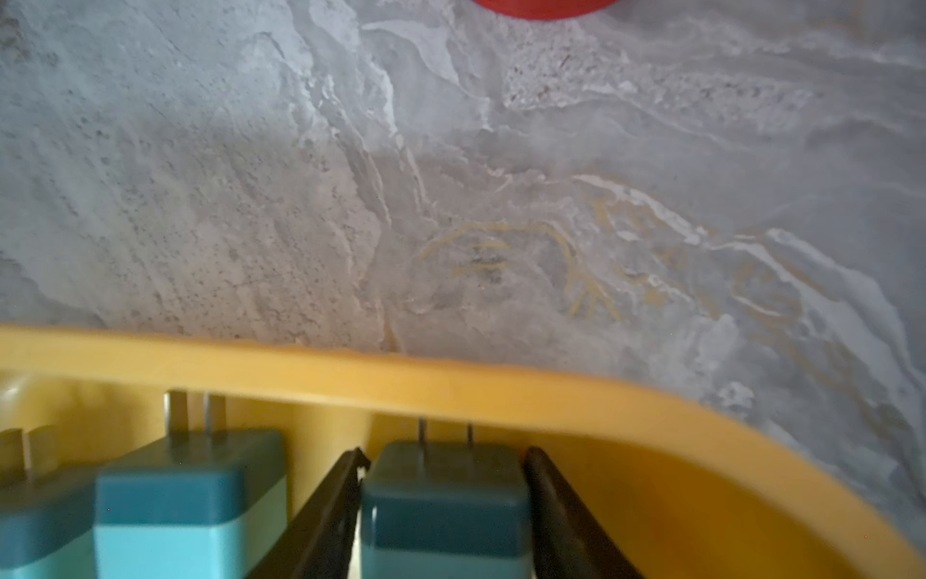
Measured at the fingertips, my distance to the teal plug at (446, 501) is 0.023 m.
